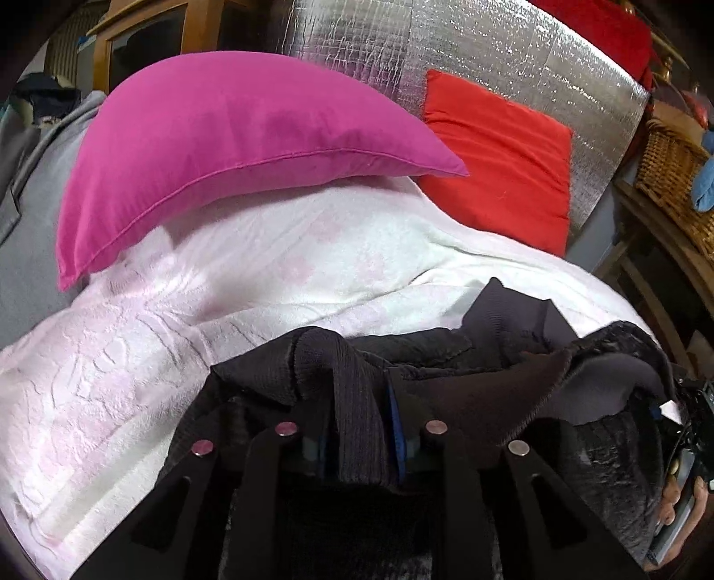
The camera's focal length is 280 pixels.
large black garment in view: Yes
distance camera to the spot at pixel <142, 245>: 0.24 meters
the spot at pixel <381, 192> vs the red cushion at <504, 155> farther: The red cushion at <504, 155>
distance from the spot at pixel <354, 120> to the white bed cover at <267, 276>: 0.16 meters
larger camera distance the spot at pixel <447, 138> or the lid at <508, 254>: Not found
camera-nearest of the spot at pixel <447, 263> and the magenta pillow at <222, 147>: The magenta pillow at <222, 147>
